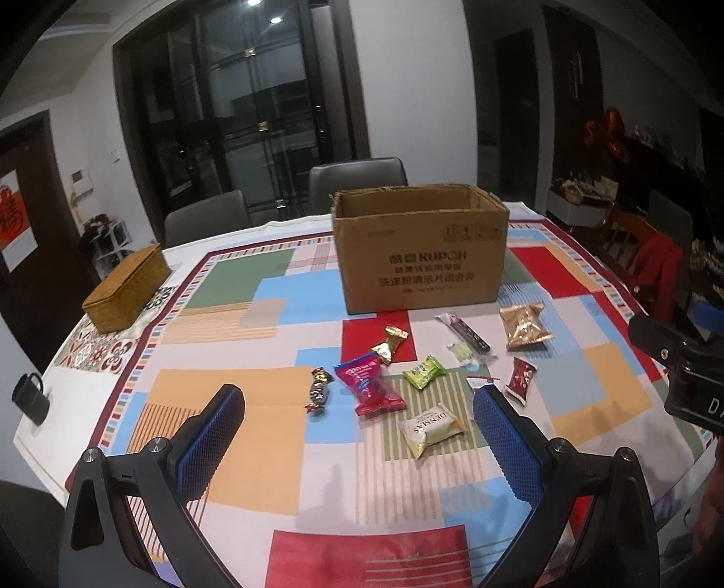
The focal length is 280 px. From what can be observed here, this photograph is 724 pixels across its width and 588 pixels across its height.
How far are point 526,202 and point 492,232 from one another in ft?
9.82

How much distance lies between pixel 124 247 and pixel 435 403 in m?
2.24

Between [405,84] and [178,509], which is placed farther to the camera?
[405,84]

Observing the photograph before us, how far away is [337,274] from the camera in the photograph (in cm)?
51.7

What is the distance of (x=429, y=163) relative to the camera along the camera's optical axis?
4.348 feet

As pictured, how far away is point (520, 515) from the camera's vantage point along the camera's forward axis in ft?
0.55

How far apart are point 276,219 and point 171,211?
0.92m

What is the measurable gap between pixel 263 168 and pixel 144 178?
2.963ft

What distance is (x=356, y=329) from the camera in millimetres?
393

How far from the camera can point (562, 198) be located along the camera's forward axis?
5.824ft

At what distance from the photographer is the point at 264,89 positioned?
113.8 centimetres

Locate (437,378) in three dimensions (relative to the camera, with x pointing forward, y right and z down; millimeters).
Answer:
(312, 93, 83)

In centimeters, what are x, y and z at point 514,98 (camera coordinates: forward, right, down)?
(214.3, 178.5, -241.0)

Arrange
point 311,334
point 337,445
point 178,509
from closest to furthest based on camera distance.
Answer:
1. point 178,509
2. point 337,445
3. point 311,334

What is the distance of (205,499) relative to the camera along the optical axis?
0.21m

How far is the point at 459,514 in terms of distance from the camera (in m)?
0.19

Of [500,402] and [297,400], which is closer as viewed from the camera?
[500,402]

